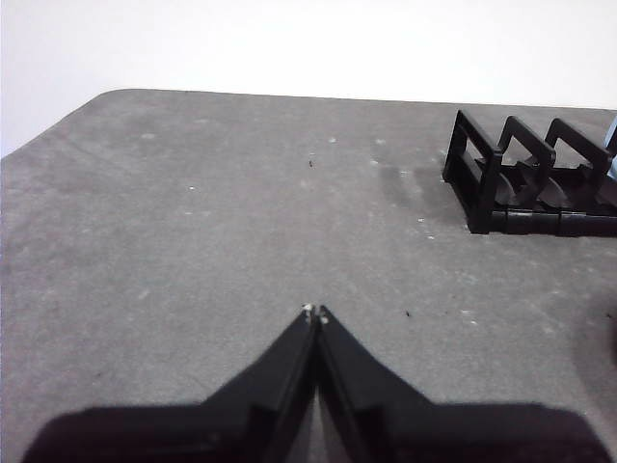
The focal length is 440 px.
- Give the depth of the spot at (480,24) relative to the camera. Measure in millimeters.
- 688mm.
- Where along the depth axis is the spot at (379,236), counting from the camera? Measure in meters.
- 0.384m.
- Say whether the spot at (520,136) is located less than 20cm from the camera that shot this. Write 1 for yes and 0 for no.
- 0
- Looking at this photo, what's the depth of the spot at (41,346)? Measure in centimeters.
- 26.8cm.
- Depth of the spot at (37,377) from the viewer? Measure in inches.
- 9.8in.
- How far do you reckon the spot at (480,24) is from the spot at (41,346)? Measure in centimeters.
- 71.5cm.
